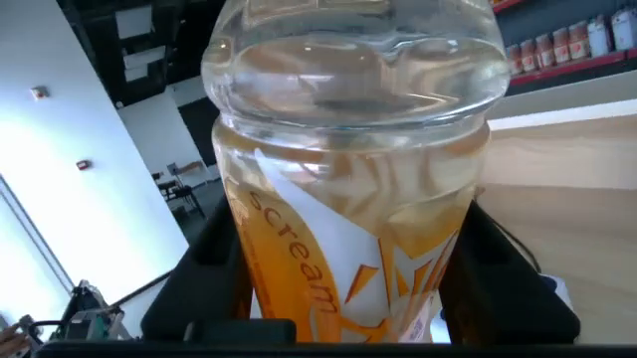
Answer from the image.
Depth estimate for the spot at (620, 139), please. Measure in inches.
About 17.3 inches
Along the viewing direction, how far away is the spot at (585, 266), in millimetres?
About 376 millimetres
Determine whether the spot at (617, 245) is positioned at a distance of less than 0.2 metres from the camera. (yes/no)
No
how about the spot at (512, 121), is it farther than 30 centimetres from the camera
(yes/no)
Yes
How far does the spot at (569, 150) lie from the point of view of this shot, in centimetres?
About 50.4 centimetres
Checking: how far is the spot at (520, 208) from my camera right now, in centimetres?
About 54.2 centimetres
